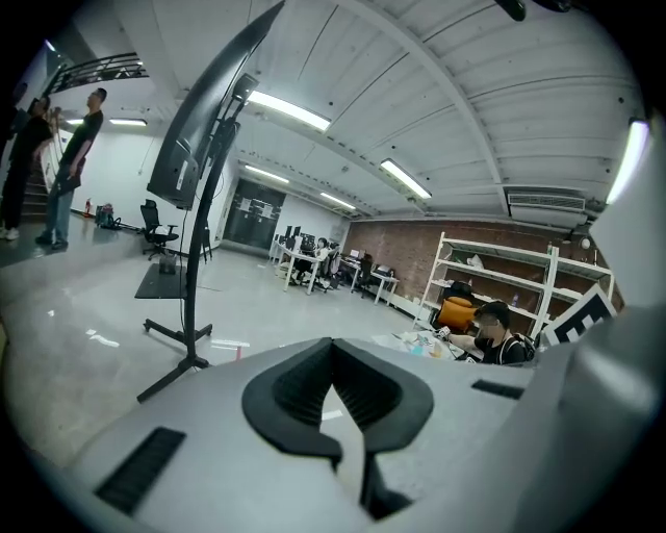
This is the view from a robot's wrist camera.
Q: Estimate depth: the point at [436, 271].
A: 3.21 meters
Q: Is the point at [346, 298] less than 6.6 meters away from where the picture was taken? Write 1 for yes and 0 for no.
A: 1
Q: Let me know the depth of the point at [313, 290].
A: 3.54 meters
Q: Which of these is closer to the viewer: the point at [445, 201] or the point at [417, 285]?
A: the point at [445, 201]
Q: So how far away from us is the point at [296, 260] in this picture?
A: 3.56 meters
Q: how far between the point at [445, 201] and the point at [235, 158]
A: 5.40 meters
